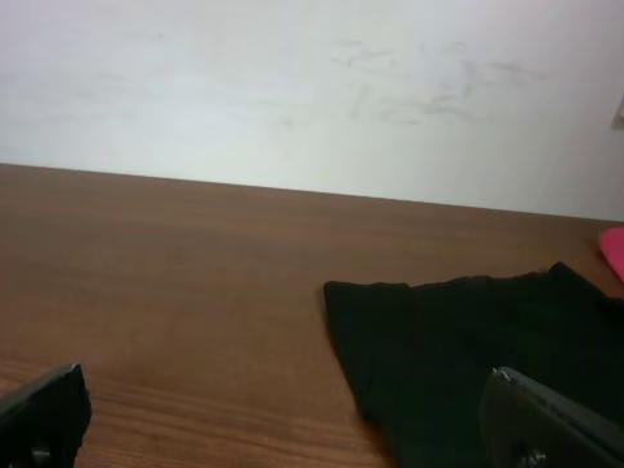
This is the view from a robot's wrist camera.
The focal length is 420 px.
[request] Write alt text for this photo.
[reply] A dark cloth lies on a brown wooden surface in front of a pale wall, with gripper fingers at the lower edges.
[request] Estimate the camera's range to the fabric seen at (432, 358). Use a full sentence.
[reply] From where the picture was taken, the fabric seen at (432, 358) is about 13.7 inches away.
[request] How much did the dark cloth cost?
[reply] Can't tell from the photo.
[request] Distance of the fabric seen at (432, 358) relative to the surface at (14, 128)? Use a full sentence.
[reply] The fabric seen at (432, 358) lies at a distance from the surface at (14, 128) of about 26.5 inches.
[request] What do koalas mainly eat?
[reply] Koalas mainly eat eucalyptus leaves.
[request] hey which is further back, the surface at (499, 443) or the surface at (349, 352)
Use a full sentence.
[reply] Between the surface at (499, 443) and the surface at (349, 352), the object deeper in the scene is the surface at (349, 352).
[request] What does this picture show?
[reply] It shows a robot gripper's view of a brown wooden surface with a dark piece of cloth on it, a scuffed pale wall behind, and a bit of something pink at the right edge.
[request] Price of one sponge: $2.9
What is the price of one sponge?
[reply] $2.9
